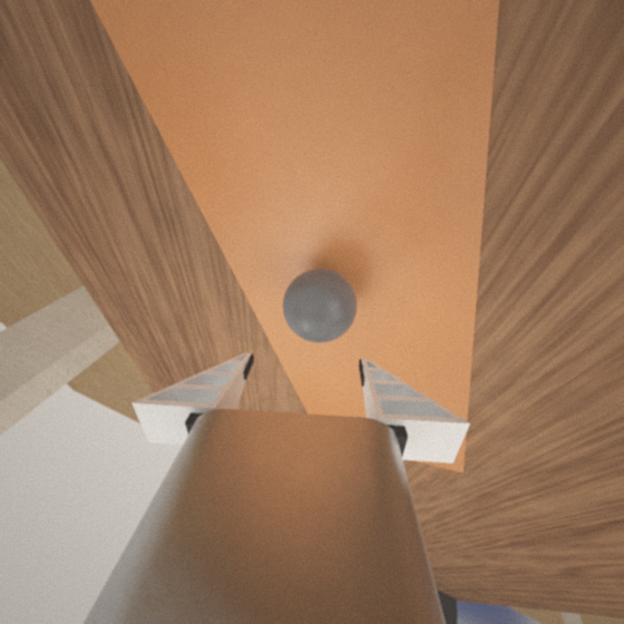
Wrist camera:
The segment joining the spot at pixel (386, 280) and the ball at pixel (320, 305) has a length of 61 millimeters.
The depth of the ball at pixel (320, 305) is 166 millimeters.
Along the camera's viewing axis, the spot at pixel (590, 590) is 411 millimeters out.
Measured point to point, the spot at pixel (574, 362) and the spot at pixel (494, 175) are 149 millimeters apart.
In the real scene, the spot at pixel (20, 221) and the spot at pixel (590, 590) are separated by 2791 millimeters, point to point.
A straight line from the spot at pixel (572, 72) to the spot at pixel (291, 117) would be 128 millimeters long.
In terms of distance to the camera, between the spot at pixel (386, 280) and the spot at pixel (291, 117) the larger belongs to the spot at pixel (386, 280).
